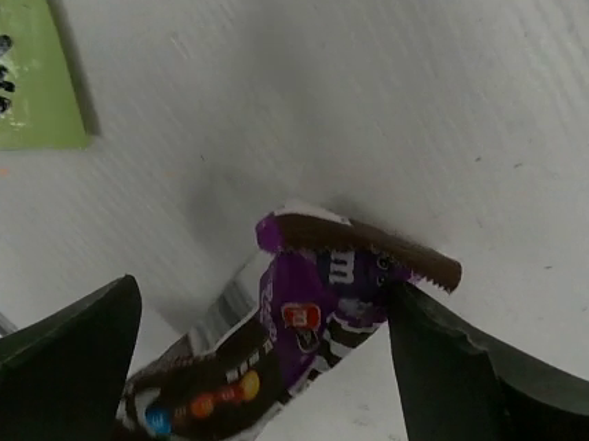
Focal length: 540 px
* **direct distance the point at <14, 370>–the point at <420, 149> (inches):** 4
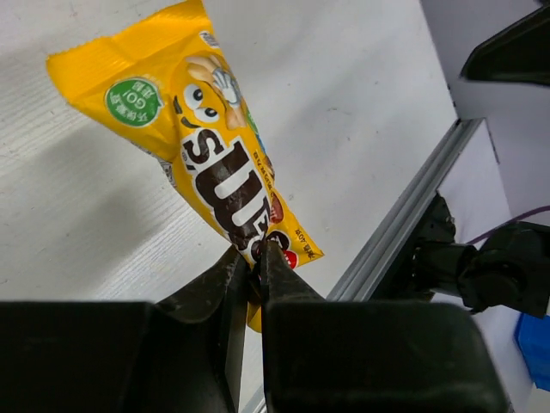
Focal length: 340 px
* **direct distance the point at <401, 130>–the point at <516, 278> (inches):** 8
